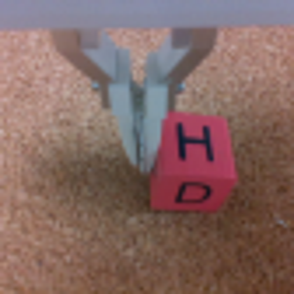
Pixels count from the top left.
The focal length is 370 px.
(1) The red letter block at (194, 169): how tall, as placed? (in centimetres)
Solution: 3.8
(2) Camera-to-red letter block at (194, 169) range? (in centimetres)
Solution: 16.3
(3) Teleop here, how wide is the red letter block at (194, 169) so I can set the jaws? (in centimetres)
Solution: 3.4
